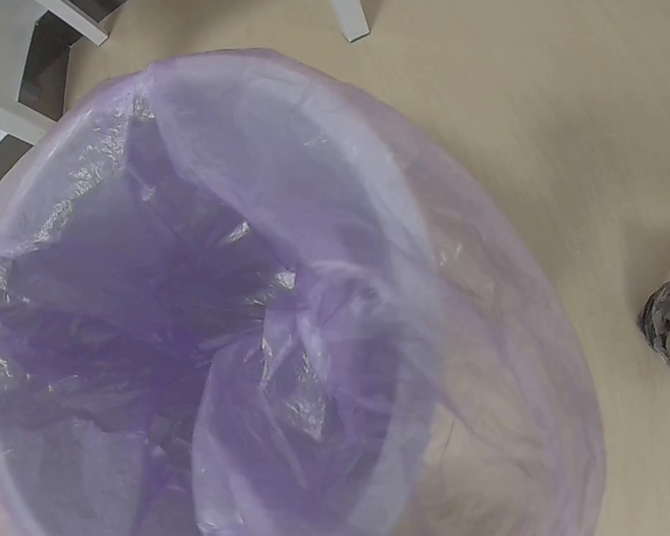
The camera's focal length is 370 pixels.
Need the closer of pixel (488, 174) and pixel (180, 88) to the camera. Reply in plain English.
It's pixel (180, 88).

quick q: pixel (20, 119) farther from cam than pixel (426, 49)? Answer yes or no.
No

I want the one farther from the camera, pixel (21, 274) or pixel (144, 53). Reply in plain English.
That would be pixel (144, 53).

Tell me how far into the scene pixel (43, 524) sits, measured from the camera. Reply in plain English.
Depth: 4.5 in.

